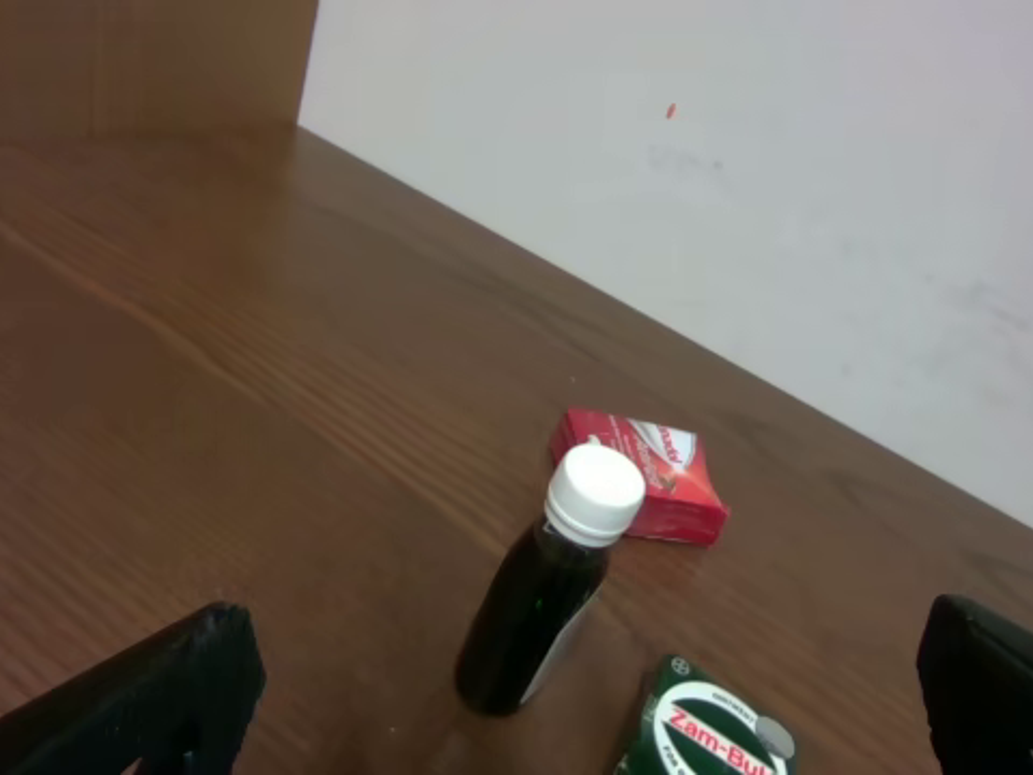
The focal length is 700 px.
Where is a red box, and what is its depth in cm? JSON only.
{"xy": [685, 513], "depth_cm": 37.6}
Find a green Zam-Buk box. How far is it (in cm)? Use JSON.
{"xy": [704, 735], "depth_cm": 26.3}
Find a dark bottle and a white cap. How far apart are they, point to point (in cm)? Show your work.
Dark bottle: pixel (552, 573), depth: about 22.9 cm
White cap: pixel (595, 498), depth: about 21.7 cm
Gap in the image plane: about 3.0 cm
Depth gap = 22.9 - 21.7 = 1.2 cm
Total distance = sqrt(gap in the image plane^2 + depth gap^2) = sqrt(3.0^2 + 1.2^2) = 3.2 cm
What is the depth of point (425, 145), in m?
0.678
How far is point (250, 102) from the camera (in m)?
0.657
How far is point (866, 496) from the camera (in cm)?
52.4
